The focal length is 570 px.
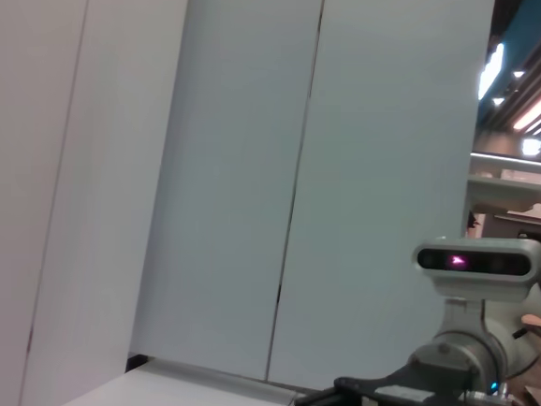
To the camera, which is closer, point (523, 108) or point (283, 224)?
point (283, 224)

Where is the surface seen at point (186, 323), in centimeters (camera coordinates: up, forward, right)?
(-21.7, 102.4, -15.1)

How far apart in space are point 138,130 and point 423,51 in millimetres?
472

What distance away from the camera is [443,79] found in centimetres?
91.3

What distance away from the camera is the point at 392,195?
3.051ft

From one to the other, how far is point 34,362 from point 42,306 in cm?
7.5

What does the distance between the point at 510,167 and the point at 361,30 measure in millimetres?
3684

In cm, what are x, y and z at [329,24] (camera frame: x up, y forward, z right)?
(29.6, 95.5, 9.8)

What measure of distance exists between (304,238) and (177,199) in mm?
243

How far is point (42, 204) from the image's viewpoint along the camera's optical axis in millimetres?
728

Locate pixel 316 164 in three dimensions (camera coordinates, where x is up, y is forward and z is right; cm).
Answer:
(6.6, 96.0, 7.8)

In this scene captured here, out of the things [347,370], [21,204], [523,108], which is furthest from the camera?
[523,108]

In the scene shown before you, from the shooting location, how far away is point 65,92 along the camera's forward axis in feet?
2.430

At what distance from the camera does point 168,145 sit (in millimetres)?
1030

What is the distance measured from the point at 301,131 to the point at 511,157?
146.03 inches

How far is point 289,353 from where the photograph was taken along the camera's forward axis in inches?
38.31

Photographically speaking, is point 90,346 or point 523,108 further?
point 523,108

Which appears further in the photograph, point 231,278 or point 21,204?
point 231,278

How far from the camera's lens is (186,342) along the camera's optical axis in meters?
1.024

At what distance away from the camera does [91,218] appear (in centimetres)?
83.0

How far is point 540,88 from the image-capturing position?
12.972ft

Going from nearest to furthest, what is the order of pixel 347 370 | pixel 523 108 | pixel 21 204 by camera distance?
pixel 21 204 → pixel 347 370 → pixel 523 108

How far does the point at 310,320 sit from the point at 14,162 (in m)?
0.529
